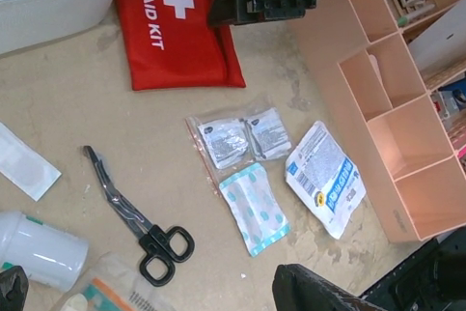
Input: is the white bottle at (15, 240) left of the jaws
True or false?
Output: true
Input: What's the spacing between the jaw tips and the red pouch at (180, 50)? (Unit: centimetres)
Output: About 33.0cm straight-line.
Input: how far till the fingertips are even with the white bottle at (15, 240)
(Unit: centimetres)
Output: The white bottle at (15, 240): 10.3cm.
